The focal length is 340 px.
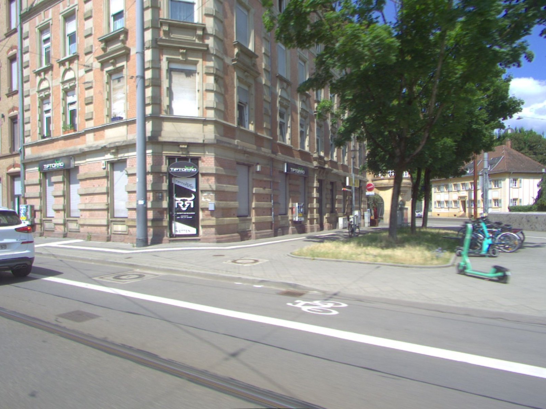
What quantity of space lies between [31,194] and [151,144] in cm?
998

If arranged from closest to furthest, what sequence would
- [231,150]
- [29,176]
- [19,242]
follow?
[19,242], [231,150], [29,176]

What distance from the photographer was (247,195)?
1618 centimetres

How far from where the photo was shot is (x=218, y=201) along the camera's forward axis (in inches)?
543

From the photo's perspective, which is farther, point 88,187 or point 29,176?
point 29,176

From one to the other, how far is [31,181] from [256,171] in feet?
40.8

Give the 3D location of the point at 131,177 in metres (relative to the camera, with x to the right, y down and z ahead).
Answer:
(-5.84, -1.06, 13.78)

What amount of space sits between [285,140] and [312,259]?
11.3 meters

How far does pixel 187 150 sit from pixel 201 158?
23.7 inches

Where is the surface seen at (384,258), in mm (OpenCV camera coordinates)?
(3275, 1534, 9828)

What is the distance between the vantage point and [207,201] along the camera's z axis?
13.6 meters

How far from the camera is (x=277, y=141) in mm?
18434

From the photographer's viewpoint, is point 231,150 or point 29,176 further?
point 29,176

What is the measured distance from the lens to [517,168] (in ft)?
185

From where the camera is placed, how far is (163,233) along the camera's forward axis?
43.2 feet

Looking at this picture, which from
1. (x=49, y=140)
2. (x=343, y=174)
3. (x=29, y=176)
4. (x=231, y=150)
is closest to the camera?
(x=231, y=150)

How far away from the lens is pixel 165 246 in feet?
40.5

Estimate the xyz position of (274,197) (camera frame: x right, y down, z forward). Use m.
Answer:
(0.11, -0.39, 18.16)

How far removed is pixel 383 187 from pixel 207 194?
3305 cm

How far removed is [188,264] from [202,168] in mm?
5330

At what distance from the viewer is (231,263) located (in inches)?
372

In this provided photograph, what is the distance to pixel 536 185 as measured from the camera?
187 ft

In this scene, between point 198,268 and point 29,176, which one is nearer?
point 198,268
